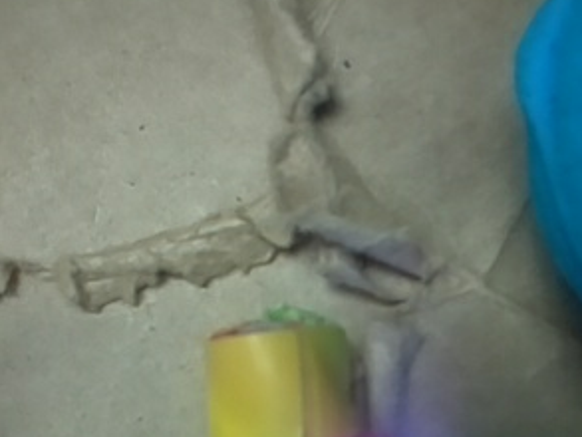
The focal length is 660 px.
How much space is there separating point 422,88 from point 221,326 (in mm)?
32

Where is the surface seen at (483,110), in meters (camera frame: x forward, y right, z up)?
(0.069, 0.020, 0.011)

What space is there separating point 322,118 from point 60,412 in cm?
4.0

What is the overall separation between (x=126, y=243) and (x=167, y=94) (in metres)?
0.02

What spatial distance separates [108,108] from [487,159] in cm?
4.0

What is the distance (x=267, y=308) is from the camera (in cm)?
6.6

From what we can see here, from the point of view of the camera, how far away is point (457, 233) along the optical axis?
66mm

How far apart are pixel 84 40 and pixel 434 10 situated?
0.123 ft

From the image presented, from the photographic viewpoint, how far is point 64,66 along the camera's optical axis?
73 mm

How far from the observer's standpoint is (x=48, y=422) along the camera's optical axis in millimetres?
64

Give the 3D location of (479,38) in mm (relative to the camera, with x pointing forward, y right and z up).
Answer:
(70, 20, 19)

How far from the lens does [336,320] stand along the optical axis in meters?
0.07

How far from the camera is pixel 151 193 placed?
0.07m

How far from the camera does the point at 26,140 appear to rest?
0.07m

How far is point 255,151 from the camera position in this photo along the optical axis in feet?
0.23

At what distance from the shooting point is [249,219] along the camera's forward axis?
0.221 ft

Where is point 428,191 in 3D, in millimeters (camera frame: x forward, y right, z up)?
(67, 14, 3)
